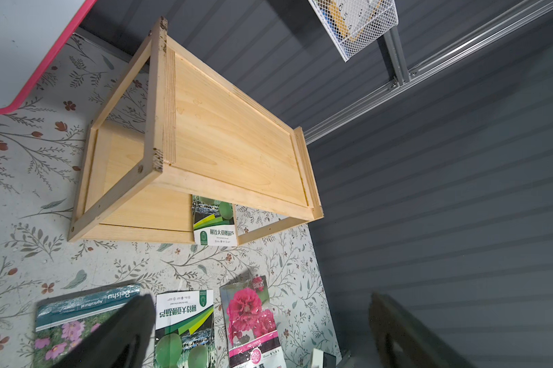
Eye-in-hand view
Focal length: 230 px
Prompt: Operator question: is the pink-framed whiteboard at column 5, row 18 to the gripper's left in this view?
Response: Yes.

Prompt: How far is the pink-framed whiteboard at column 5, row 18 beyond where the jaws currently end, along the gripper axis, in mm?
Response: 203

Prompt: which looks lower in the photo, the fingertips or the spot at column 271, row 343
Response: The spot at column 271, row 343.

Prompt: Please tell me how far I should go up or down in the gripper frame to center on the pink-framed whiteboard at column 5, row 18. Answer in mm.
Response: 116 up

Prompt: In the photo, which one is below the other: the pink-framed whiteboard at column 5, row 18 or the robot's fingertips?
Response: The robot's fingertips.

